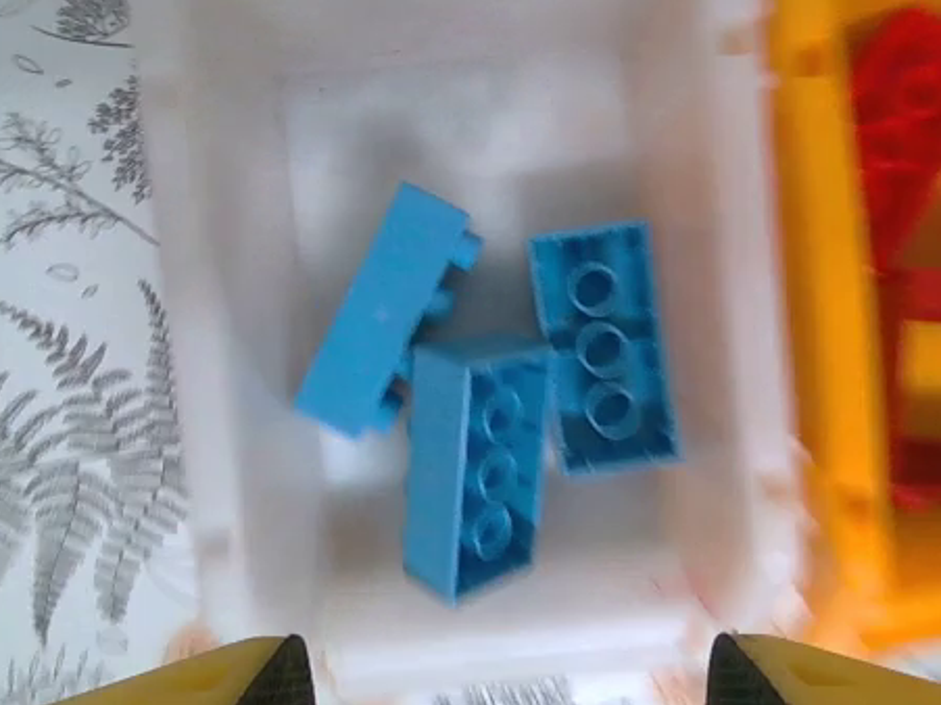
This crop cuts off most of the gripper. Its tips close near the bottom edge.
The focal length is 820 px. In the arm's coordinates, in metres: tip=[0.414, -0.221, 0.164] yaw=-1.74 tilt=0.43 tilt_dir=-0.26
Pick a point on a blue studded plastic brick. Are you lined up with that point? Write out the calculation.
Blue studded plastic brick: pixel (478, 391)
Where the gripper would land: (487, 500)
Error right in the picture ≈ -0.002 m
Error up in the picture ≈ 0.028 m
Picture right, in the arm's axes = (cos(yaw), sin(yaw)) = (cos(-1.74), sin(-1.74)) = (-0.168, -0.986)
Picture up, in the arm's axes = (-sin(yaw), cos(yaw)) = (0.986, -0.168)
Move = error right × picture right + error up × picture up = -0.002 × (-0.168, -0.986) + 0.028 × (0.986, -0.168) = (0.028, -0.003) m
New position = tip + move = (0.414, -0.221) + (0.028, -0.003) = (0.442, -0.224) m
Length of the move = √(0.028² + (-0.003)²) = 0.028 m
Lined up (within 0.02 m)? 0.028 ≥ 0.02, so no
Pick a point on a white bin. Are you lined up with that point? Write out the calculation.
White bin: pixel (531, 46)
Where the gripper would land: (487, 500)
Error right in the picture ≈ 0.015 m
Error up in the picture ≈ 0.122 m
Picture right, in the arm's axes = (cos(yaw), sin(yaw)) = (cos(-1.74), sin(-1.74)) = (-0.168, -0.986)
Picture up, in the arm's axes = (-sin(yaw), cos(yaw)) = (0.986, -0.168)
Move = error right × picture right + error up × picture up = 0.015 × (-0.168, -0.986) + 0.122 × (0.986, -0.168) = (0.118, -0.035) m
New position = tip + move = (0.414, -0.221) + (0.118, -0.035) = (0.532, -0.256) m
Length of the move = √(0.118² + (-0.035)²) = 0.123 m
Lined up (within 0.02 m)? 0.123 ≥ 0.02, so no
